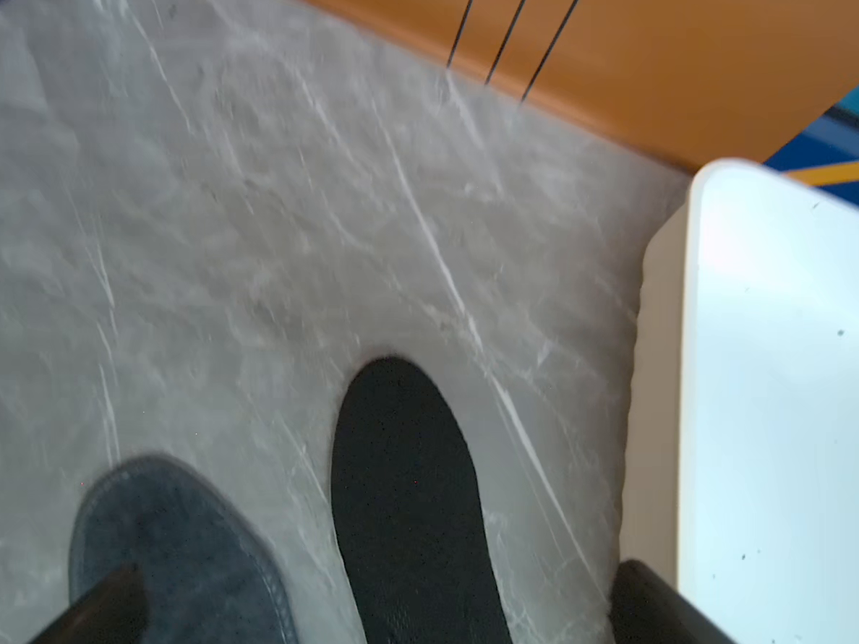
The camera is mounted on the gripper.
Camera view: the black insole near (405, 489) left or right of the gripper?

right

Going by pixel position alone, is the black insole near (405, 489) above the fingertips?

yes

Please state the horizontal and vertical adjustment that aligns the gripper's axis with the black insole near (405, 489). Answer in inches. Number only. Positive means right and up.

[0.5, -4.2]

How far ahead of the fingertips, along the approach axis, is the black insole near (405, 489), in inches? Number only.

5.1

